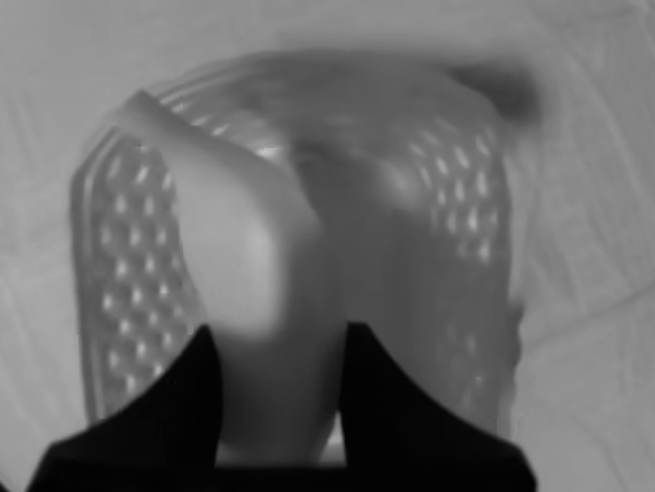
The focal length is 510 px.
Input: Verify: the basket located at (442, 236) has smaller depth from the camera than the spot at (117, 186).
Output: No
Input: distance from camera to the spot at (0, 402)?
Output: Approximately 309 mm
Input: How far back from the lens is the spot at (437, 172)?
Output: Approximately 242 mm
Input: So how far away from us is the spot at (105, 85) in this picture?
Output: Approximately 292 mm
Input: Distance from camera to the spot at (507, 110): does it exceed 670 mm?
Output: No
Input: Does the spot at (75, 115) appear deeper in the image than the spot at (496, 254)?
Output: Yes
